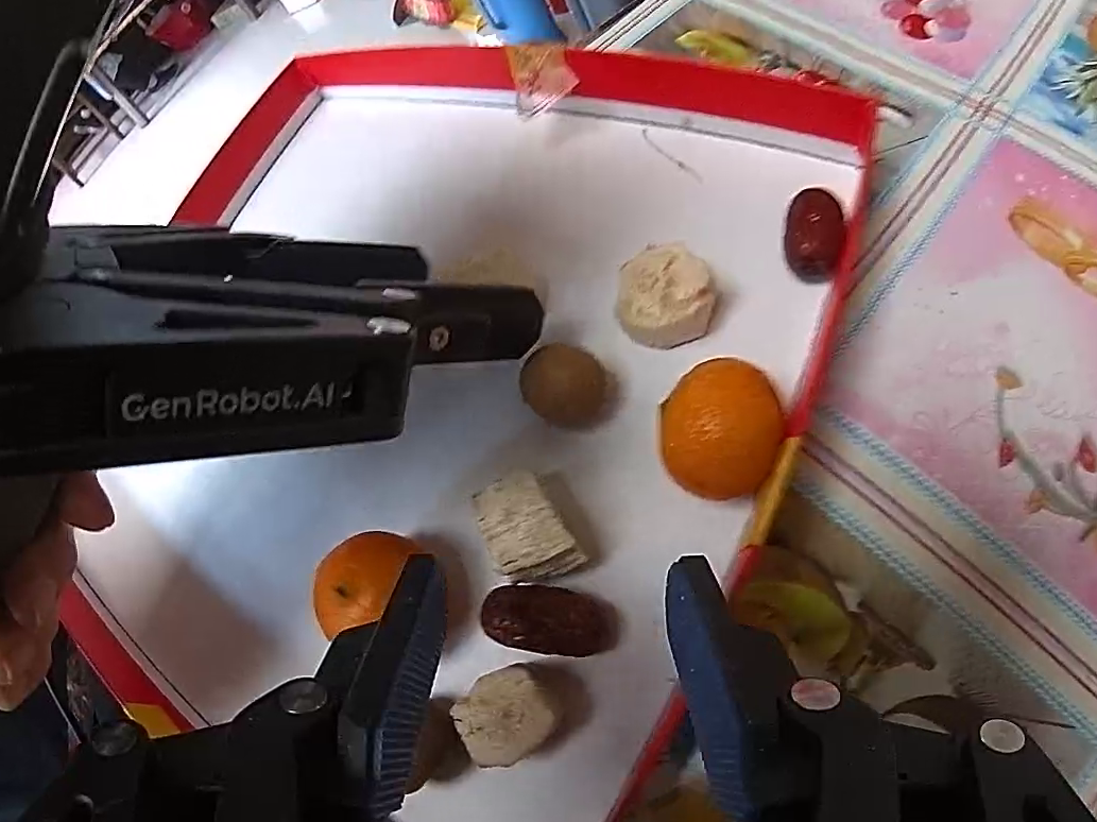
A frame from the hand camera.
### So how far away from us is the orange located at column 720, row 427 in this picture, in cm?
That's 13.7 centimeters.

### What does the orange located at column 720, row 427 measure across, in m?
0.029 meters wide.

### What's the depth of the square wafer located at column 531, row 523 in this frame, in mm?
Depth: 146 millimeters.

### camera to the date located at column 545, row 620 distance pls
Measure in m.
I'd say 0.143 meters.

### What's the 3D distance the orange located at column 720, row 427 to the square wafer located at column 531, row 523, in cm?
About 4.7 centimeters.

